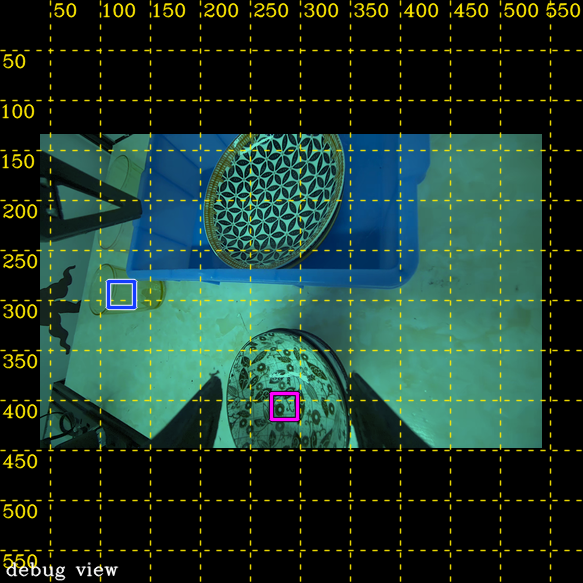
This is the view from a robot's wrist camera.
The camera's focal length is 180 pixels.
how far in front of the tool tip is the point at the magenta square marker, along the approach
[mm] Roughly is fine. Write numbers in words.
Fifty-five millimetres.
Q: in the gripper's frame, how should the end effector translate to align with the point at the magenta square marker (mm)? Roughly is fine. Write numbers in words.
Three millimetres right; one hundred fourteen millimetres down.
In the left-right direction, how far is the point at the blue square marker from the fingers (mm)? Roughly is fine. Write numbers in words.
Two hundred seventy-one millimetres left.
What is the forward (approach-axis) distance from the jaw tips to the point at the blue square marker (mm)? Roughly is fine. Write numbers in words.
One hundred ninety-eight millimetres.
